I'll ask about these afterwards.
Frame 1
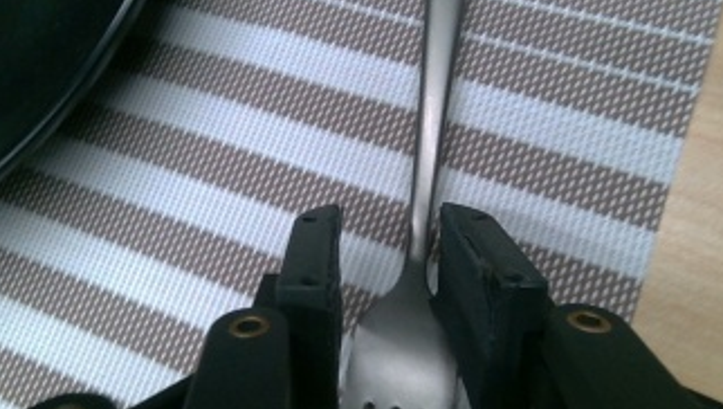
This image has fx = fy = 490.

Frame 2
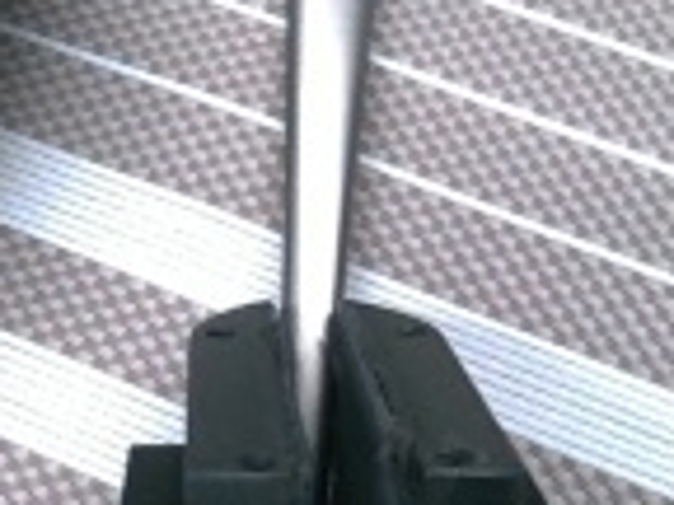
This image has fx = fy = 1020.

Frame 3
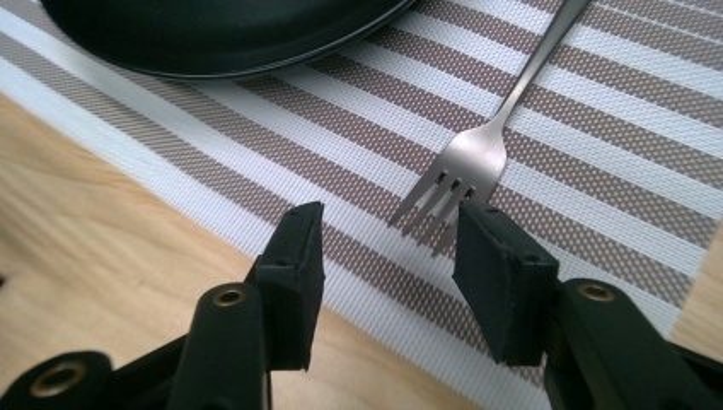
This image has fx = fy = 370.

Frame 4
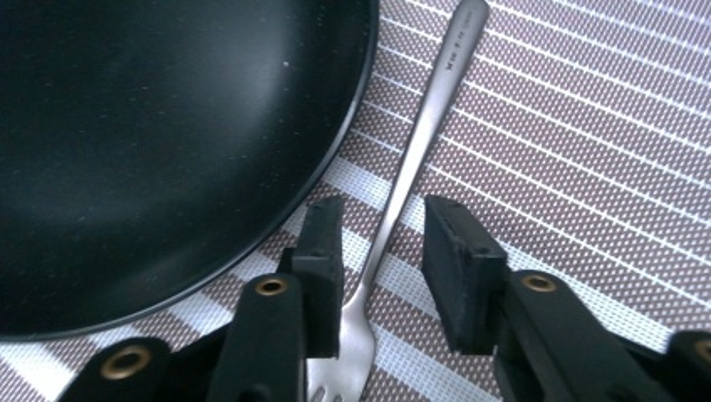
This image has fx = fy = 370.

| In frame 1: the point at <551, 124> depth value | 0.117 m |
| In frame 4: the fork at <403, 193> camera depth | 0.130 m |
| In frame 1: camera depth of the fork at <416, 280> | 0.095 m |
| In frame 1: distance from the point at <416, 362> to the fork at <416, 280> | 0.016 m |
